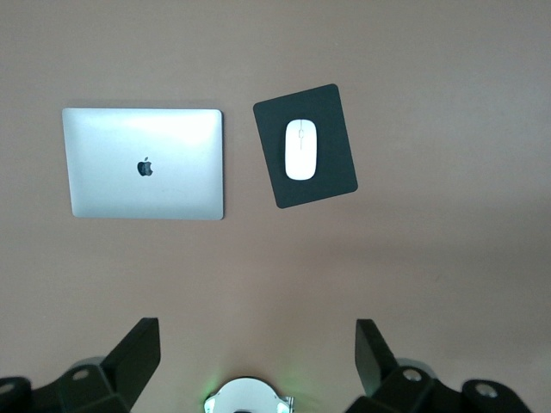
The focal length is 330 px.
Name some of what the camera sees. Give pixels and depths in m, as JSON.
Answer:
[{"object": "closed silver laptop", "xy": [145, 163], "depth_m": 0.642}]

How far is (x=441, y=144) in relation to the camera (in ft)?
2.098

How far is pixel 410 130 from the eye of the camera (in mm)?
635

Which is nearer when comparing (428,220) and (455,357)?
(428,220)

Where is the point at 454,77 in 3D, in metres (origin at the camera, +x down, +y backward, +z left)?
(-0.248, -0.616, -0.328)

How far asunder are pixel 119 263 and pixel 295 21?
1.927 ft

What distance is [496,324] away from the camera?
27.89 inches

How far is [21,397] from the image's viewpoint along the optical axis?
0.311ft

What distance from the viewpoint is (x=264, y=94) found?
0.625 m

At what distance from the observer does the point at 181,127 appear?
24.72 inches

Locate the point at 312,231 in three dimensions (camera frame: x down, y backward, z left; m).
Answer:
(0.042, -0.674, -0.070)

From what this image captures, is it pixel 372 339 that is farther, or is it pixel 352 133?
pixel 352 133

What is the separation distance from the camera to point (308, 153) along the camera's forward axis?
0.623 m

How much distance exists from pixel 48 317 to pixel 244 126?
587mm

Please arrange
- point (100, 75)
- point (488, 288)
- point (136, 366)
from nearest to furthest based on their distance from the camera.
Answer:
point (136, 366), point (100, 75), point (488, 288)

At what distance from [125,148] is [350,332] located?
1.951 ft

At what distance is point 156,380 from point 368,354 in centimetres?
75.8

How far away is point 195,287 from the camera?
698 mm
